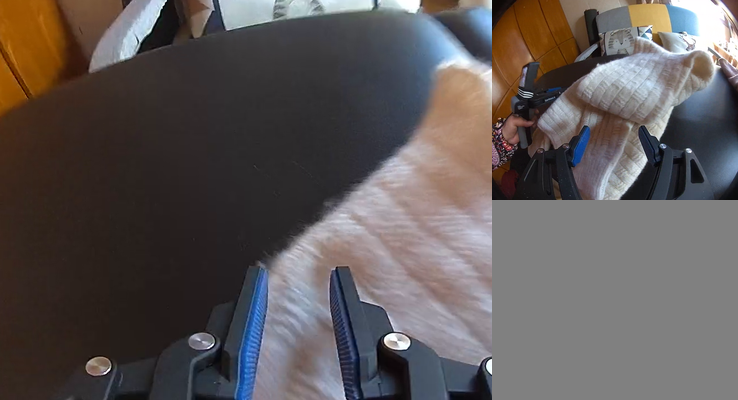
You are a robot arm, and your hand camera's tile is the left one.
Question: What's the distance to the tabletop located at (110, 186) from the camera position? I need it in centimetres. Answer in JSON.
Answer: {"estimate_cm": 28.1}

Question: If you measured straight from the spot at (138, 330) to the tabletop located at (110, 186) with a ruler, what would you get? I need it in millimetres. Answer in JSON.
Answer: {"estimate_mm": 133}

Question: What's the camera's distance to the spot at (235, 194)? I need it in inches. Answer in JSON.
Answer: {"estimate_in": 9.4}

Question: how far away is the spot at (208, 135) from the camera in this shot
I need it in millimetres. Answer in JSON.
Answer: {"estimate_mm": 283}

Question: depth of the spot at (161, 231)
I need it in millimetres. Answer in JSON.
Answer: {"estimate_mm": 238}

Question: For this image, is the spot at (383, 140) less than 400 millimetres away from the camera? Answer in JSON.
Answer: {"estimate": true}

